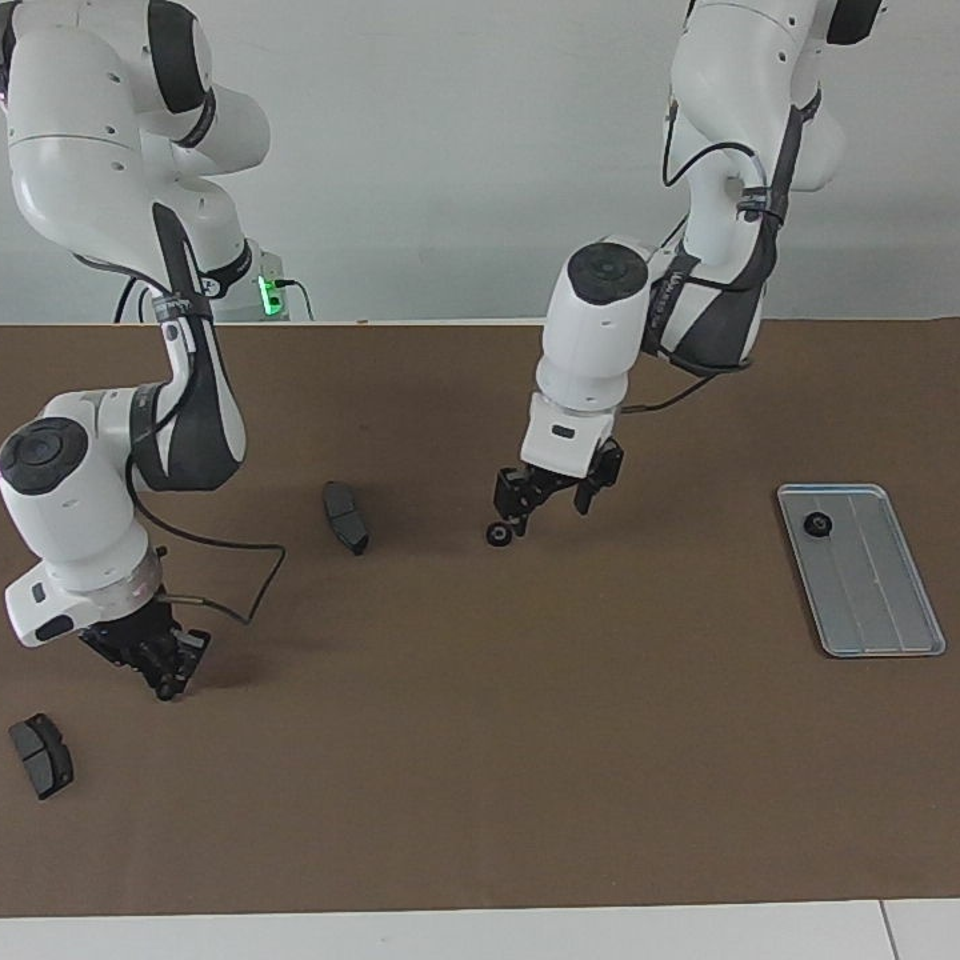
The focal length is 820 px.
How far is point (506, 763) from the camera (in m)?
0.861
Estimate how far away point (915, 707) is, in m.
0.905
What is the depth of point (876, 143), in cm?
173.7
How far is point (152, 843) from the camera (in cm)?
80.7
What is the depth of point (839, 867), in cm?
80.5
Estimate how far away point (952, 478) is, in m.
1.093
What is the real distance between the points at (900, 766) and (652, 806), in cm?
27.2
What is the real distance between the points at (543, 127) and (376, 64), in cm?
35.3
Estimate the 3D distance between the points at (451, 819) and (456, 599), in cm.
24.8
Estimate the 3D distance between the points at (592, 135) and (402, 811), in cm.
139.0
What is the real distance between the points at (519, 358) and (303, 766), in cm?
64.5
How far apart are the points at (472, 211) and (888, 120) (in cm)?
88.2
